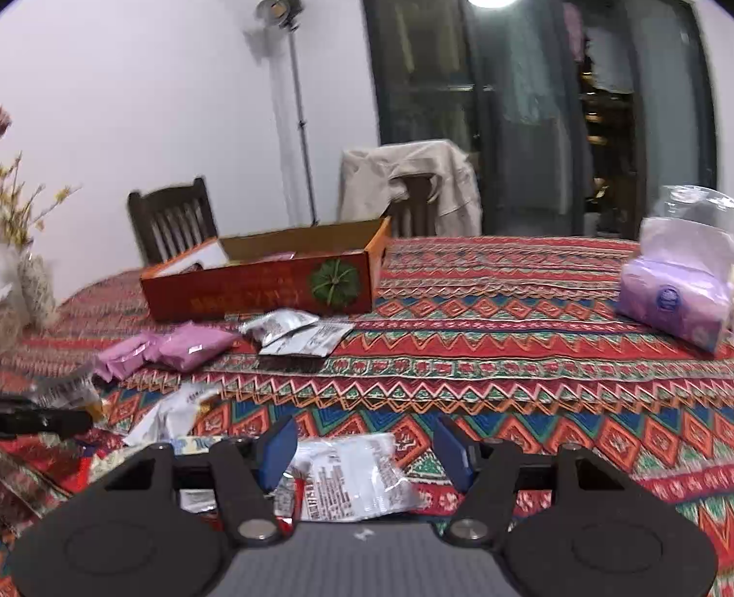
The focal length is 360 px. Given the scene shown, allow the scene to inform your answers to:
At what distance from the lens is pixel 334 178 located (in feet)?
6.21

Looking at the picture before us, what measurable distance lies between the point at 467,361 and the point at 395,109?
6.426 ft

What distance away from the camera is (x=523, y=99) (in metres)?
1.99

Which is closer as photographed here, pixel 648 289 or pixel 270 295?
pixel 648 289

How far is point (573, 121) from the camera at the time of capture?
5.365ft

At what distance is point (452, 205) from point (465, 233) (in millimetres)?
110

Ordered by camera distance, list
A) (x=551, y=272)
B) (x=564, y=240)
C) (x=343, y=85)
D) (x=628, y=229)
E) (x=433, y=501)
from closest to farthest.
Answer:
(x=433, y=501) → (x=551, y=272) → (x=564, y=240) → (x=343, y=85) → (x=628, y=229)

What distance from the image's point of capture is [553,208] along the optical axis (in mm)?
2097

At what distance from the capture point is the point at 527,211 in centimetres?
213.4

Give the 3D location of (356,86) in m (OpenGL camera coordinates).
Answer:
(-0.054, 1.178, -1.747)

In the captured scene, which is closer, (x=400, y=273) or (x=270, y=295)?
(x=270, y=295)

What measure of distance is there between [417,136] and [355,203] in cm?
89.7

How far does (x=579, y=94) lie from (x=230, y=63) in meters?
1.84

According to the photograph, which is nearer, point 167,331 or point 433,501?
point 433,501

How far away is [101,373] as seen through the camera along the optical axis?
298 mm

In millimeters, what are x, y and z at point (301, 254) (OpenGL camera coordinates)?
(-111, 76, -608)

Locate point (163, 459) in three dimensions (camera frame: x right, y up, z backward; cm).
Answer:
(-5.0, -3.8, -7.2)

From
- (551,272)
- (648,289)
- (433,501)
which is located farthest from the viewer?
(551,272)

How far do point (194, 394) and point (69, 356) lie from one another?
0.32 meters

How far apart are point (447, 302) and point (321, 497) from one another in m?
0.28

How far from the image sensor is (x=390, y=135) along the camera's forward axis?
1919mm

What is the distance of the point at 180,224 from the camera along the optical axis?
1131mm

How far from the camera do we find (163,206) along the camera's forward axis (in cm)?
104.2
